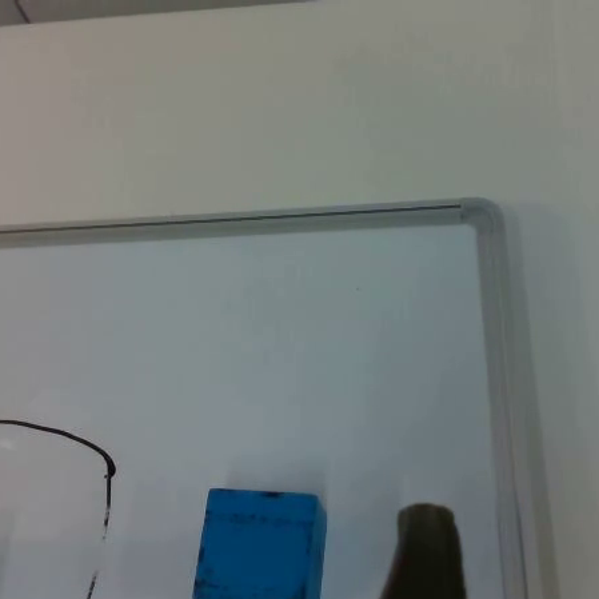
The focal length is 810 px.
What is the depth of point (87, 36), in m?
0.588
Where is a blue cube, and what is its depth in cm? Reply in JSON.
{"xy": [260, 560], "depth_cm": 35.6}
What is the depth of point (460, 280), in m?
0.465
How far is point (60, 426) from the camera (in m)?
0.450
